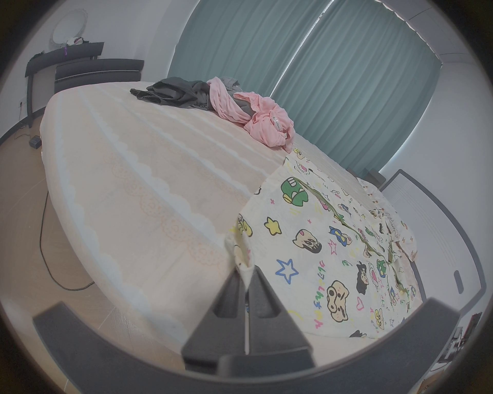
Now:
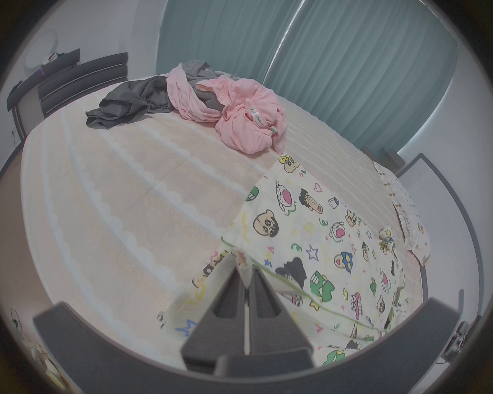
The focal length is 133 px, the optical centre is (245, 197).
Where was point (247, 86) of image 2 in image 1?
[270, 102]
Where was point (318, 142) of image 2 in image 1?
[312, 154]
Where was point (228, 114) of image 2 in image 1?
[256, 118]
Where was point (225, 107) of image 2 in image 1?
[255, 113]
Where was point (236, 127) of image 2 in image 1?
[264, 126]
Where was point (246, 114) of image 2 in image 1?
[270, 119]
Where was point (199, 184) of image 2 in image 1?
[246, 152]
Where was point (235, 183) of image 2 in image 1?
[268, 158]
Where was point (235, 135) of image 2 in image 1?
[263, 131]
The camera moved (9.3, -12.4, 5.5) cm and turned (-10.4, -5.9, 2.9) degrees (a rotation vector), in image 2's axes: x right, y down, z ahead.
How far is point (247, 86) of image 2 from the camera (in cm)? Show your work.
Same point in image 1: (270, 102)
Lens distortion: too large to triangulate
Depth by eye ~ 24.6 cm
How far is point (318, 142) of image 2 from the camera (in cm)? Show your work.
Same point in image 1: (312, 154)
Lens distortion: too large to triangulate
Depth by eye ~ 50.8 cm
